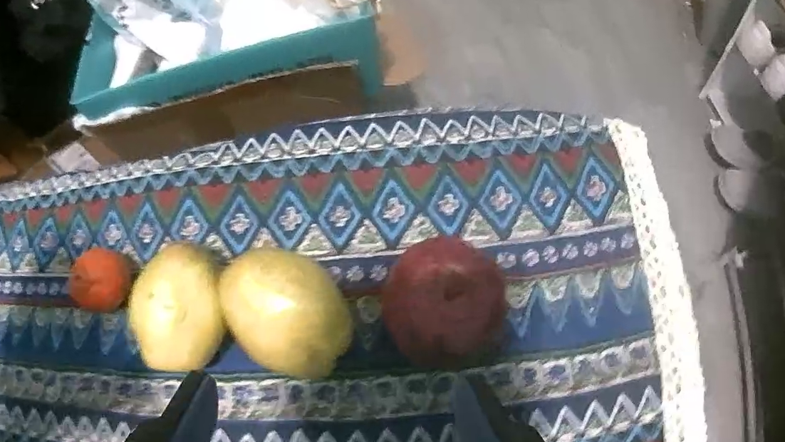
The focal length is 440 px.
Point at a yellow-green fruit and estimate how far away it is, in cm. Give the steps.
Location: (283, 309)
Opposite edges: (246, 253), (327, 374)
Size in the image = √((327 − 246)² + (374 − 253)²) = 146 px
Physical size ≈ 7.9 cm
Depth = focal length × physical size / size in the image = 440 × 7.9 / 146 = 23.8 cm
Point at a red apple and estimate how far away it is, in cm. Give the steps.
Location: (442, 299)
Opposite edges: (444, 237), (444, 367)
Size in the image = 367 − 237 = 130 px
Physical size ≈ 6.8 cm
Depth = focal length × physical size / size in the image = 440 × 6.8 / 130 = 23.0 cm
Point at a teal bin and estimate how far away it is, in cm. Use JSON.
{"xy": [350, 38], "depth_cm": 40.5}
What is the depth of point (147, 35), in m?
0.43
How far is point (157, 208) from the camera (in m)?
0.30
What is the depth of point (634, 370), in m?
0.21
